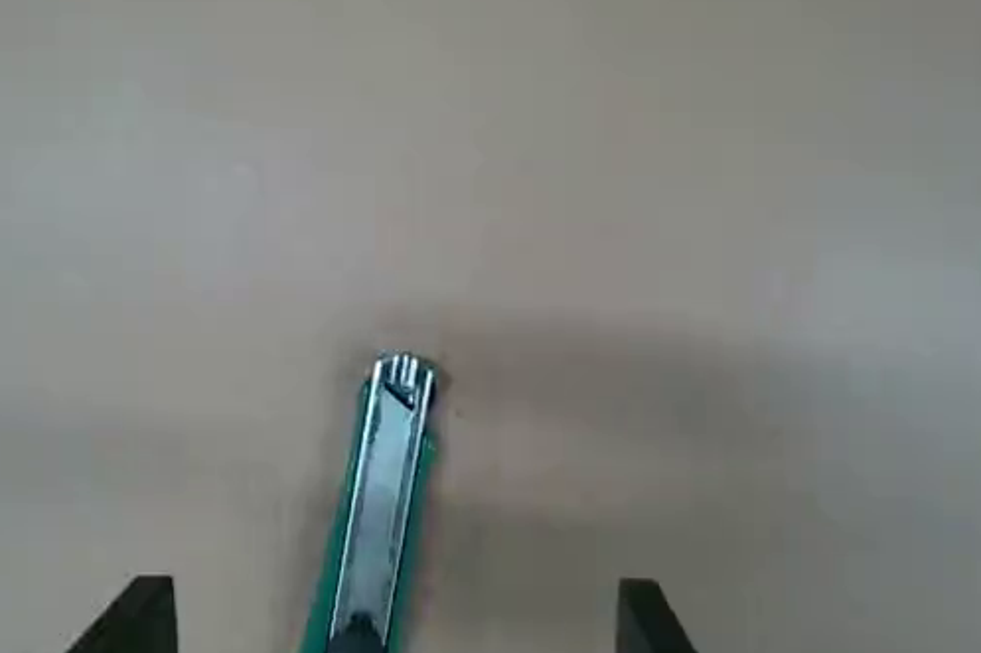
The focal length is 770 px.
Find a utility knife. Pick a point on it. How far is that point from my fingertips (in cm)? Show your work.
Where the fingertips would meet: pixel (401, 592), depth ≈ 15.6 cm
Utility knife: pixel (362, 600), depth ≈ 27.8 cm
Forward = object depth − fingertip depth = 27.8 − 15.6 = 12.2 cm
Right of the fingertips ≈ -2.1 cm
Down from the fingertips ≈ 4.3 cm
Straight-line distance = √(forward² + right² + down²) = √(12.2² + (-2.1)² + 4.3²) = 13.1 cm
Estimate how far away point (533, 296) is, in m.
0.287
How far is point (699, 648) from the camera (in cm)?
29.7
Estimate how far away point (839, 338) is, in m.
0.291
